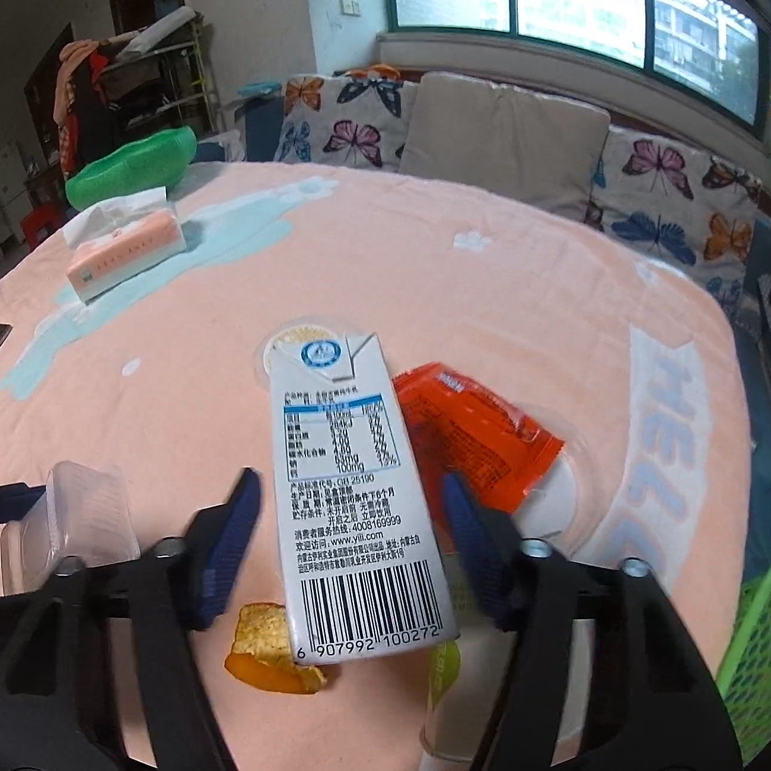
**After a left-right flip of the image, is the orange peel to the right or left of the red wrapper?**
Right.

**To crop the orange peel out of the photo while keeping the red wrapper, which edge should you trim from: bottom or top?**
Bottom.

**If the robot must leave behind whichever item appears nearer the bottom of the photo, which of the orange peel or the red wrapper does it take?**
The red wrapper.

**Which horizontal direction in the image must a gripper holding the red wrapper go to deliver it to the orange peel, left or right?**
Left.

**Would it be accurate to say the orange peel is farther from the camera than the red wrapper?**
No.

